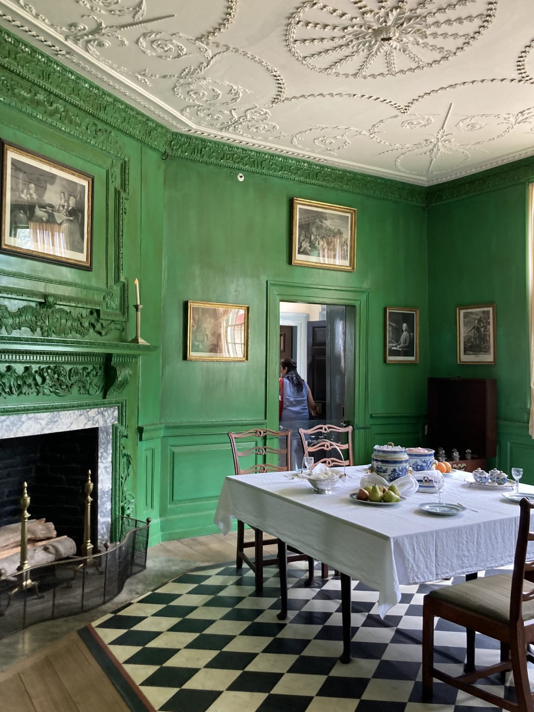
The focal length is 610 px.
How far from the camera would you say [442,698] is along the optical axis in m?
2.73

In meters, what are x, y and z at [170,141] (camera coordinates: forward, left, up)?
(5.27, 0.84, 1.85)

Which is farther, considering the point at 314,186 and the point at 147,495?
the point at 314,186

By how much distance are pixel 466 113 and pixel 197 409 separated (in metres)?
3.33

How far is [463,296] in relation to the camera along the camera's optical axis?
647cm

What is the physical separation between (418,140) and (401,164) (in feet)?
2.18

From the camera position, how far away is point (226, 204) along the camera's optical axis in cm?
563

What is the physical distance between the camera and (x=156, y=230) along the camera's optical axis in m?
5.17

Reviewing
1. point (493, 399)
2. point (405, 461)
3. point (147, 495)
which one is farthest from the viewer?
point (493, 399)

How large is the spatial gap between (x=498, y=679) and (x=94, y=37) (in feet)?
13.7

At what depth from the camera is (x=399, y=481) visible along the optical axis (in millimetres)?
3285

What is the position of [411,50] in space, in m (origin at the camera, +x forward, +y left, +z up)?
(3.85, -0.91, 1.92)

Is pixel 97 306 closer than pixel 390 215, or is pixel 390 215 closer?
pixel 97 306

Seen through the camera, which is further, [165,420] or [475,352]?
[475,352]

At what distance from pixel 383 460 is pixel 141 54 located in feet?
9.75

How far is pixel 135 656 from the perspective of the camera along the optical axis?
311cm

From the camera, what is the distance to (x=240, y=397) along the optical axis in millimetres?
5689

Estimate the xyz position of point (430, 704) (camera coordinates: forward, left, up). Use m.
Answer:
(2.68, -0.72, -1.54)

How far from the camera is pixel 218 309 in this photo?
18.2 ft

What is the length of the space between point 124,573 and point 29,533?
736 millimetres

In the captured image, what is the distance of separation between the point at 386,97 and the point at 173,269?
87.2 inches

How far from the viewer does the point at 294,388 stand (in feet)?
22.4

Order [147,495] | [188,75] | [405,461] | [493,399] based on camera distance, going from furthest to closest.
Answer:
1. [493,399]
2. [147,495]
3. [188,75]
4. [405,461]
